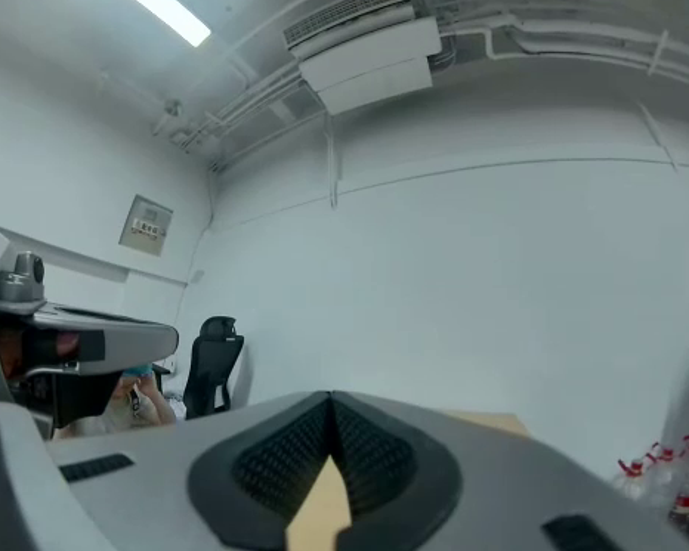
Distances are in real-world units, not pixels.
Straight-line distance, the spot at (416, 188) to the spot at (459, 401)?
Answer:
4 feet
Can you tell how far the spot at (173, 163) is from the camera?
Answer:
6 feet
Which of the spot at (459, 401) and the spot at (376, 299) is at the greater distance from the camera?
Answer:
the spot at (376, 299)
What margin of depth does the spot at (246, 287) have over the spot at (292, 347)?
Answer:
1 foot
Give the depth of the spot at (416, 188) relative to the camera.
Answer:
4 feet
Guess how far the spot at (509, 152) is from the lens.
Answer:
3 feet
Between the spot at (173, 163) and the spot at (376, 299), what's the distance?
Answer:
8 feet
